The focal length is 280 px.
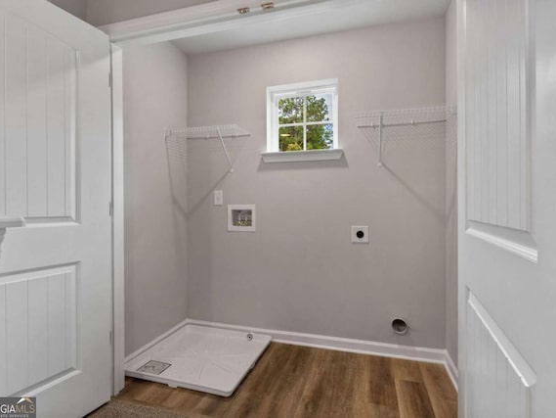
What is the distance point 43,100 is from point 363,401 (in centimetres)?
228

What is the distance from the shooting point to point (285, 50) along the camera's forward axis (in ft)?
7.66

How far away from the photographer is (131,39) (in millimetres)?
1633

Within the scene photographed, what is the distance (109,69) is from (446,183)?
90.6 inches

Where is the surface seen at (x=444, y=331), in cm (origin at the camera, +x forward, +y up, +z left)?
(199, -89, -122)

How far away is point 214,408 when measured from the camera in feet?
5.15

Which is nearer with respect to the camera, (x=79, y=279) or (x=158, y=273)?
(x=79, y=279)

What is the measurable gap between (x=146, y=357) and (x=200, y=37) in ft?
8.31

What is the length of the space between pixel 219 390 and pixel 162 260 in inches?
43.8

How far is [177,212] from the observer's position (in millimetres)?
2500

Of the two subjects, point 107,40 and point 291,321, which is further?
point 291,321

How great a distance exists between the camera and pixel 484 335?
0.68 meters

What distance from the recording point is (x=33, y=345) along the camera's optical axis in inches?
50.7

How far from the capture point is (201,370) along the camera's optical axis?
1.89 m

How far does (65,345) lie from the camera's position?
1.41 m

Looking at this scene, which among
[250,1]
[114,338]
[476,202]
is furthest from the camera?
[114,338]

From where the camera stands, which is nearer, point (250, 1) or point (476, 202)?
point (476, 202)

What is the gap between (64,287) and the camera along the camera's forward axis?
4.62 feet

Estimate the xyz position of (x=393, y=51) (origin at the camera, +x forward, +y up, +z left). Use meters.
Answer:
(2.08, 1.19, -0.88)

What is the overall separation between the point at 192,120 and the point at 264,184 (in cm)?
93

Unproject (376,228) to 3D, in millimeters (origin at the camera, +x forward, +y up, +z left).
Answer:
(2145, -153, -774)

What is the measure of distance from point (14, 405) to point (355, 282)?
199 centimetres

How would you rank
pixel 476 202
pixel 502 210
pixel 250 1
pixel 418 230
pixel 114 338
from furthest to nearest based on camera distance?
pixel 418 230 → pixel 114 338 → pixel 250 1 → pixel 476 202 → pixel 502 210
